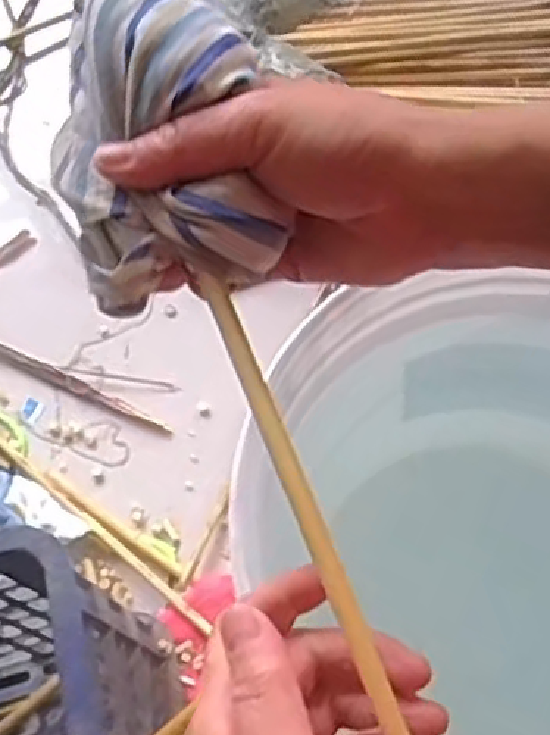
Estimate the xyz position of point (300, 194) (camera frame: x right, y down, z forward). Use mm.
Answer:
(9, -58, 302)

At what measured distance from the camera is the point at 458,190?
0.955ft

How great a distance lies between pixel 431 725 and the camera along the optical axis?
0.997ft

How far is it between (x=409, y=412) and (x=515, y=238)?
35.5 centimetres

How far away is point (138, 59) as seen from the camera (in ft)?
0.985

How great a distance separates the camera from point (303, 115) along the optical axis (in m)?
0.290

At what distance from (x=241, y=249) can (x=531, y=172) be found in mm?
99

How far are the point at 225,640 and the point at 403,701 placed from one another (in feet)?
0.215

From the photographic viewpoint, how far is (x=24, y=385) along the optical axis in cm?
88.2

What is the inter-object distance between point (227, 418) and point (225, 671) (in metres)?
0.576

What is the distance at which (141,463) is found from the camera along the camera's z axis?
2.776 feet

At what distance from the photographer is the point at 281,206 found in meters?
0.308

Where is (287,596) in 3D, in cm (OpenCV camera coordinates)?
(0.5, 7.9, 32.0)

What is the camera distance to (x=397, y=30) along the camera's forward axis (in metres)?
0.920

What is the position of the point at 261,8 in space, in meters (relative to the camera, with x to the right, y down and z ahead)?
(-0.013, -0.367, 0.909)

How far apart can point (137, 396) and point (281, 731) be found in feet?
2.041

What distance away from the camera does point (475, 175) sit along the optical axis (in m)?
0.288
